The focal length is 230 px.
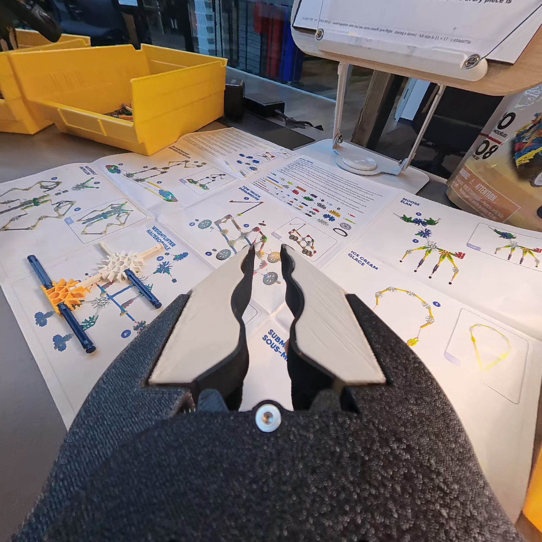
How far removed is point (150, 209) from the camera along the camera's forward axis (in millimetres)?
285

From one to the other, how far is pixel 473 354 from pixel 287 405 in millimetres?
159

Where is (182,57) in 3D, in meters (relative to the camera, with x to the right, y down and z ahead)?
(-0.193, -0.466, 0.495)

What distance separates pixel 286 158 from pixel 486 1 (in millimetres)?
270

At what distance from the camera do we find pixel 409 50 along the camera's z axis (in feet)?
0.838

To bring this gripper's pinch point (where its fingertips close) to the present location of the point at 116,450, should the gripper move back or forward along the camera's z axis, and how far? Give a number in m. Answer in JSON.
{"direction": "back", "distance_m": 0.103}

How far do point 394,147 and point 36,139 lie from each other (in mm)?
2924

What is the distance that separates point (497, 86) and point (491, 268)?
0.191m

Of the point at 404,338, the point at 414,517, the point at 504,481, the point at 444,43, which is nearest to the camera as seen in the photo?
the point at 414,517

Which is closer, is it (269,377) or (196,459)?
(196,459)

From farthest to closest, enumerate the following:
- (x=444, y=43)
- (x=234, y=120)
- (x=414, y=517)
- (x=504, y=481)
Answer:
(x=234, y=120) > (x=444, y=43) > (x=504, y=481) > (x=414, y=517)

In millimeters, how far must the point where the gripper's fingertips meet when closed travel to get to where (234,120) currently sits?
520

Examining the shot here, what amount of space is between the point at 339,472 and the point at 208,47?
260.53 inches

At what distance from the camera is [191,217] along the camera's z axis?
0.283 meters

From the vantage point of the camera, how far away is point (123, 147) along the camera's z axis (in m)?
0.377

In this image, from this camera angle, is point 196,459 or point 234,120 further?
point 234,120

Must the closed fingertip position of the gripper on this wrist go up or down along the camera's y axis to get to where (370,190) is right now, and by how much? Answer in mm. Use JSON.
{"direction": "up", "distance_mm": 107}

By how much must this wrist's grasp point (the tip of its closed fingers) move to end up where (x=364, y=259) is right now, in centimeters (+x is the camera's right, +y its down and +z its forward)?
(10.6, 0.1, 10.6)

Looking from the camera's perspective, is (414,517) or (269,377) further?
(269,377)

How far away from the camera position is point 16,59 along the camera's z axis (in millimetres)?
333

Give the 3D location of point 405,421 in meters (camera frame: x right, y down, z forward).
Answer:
(0.032, 0.036, 0.055)

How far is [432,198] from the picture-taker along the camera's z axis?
1.219 ft

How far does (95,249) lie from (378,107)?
103.13 inches

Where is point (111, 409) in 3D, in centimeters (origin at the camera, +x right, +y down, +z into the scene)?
(-4.0, 3.4, 5.6)

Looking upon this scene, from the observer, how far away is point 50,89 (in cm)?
37.7

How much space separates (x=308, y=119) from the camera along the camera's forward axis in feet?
9.226

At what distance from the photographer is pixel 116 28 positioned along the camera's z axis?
2.505 m
